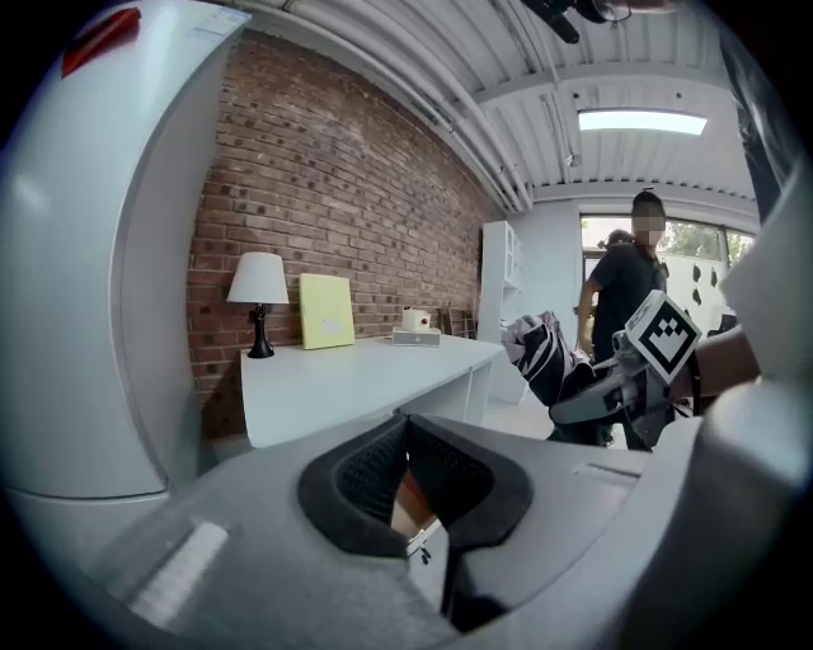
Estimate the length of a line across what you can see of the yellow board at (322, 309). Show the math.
True size ≈ 23.1 cm
Edge pixels: (300, 312), (351, 307)
Apparent size = √((351 - 300)² + (312 - 307)²) = 51 px
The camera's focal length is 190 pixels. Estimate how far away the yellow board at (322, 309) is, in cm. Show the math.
Depth = focal length · true size / apparent size = 190 · 23.1 / 51 = 86.1 cm
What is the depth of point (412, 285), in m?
1.314
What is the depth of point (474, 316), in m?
2.059
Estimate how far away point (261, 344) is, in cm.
59.5
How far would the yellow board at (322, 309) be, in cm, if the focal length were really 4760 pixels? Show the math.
Depth = focal length · true size / apparent size = 4760 · 23.1 / 51 = 2156.0 cm
